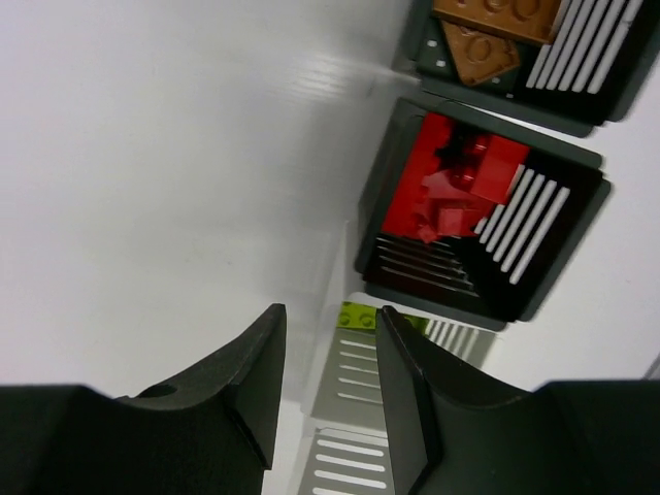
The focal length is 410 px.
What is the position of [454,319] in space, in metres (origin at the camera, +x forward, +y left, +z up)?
(0.182, -0.052, -0.030)

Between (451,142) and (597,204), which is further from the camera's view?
(451,142)

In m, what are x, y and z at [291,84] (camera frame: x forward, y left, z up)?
(0.243, 0.028, 0.101)

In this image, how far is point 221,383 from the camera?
0.078 meters

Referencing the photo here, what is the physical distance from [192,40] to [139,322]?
0.684ft

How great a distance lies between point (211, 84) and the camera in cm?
24.4

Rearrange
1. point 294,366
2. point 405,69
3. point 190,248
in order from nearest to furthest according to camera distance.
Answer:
point 405,69 < point 190,248 < point 294,366

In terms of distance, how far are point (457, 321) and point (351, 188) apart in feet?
0.396

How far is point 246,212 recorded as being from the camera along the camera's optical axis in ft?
0.908

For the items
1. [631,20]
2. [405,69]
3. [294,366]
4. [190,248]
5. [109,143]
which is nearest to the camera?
[631,20]

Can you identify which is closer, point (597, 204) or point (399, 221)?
point (597, 204)

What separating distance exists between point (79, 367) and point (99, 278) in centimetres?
9.3

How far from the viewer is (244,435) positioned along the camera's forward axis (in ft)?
0.266

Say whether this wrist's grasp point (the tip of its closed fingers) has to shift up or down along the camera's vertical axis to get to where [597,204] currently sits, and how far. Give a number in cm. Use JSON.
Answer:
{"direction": "up", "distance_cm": 4.1}

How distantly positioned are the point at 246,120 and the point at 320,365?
0.155 m

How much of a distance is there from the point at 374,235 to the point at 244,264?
150 mm

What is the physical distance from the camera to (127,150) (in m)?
0.262

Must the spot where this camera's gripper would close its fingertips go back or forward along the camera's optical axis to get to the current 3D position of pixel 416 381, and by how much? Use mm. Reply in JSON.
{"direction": "back", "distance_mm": 69}

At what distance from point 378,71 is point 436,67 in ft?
0.110

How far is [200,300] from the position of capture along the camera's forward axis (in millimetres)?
306

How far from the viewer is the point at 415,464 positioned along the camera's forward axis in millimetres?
80

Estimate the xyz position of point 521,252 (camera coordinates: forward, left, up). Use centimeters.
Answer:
(19.8, -9.0, 0.0)

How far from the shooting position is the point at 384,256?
0.686 ft

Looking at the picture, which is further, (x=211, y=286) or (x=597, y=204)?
(x=211, y=286)

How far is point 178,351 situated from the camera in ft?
1.071

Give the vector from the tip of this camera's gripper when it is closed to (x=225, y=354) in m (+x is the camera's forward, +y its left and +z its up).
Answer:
(-0.052, 0.024, -0.003)

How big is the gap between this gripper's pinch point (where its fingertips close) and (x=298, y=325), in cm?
16.9
